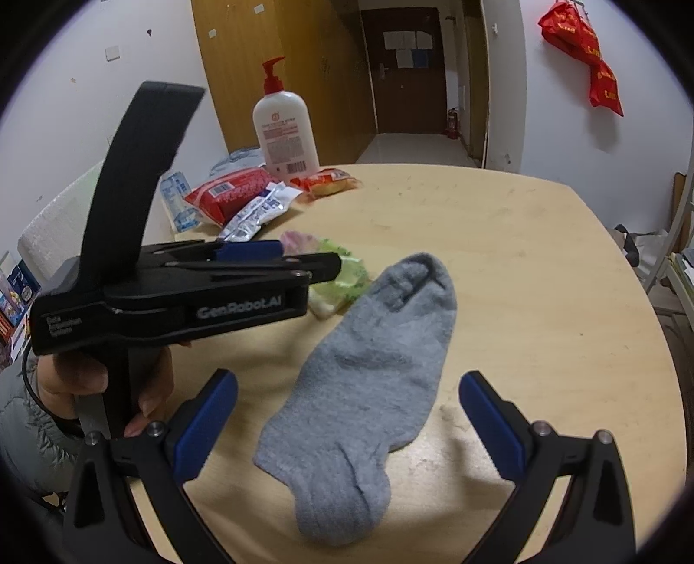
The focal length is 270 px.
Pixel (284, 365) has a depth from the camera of 16.4 cm.
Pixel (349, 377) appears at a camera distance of 14.7 cm.
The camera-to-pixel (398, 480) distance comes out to 10.7 cm.
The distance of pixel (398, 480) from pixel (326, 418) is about 5.1 cm.
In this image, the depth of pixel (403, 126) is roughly 324.8 cm.
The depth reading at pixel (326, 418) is 13.0 cm.
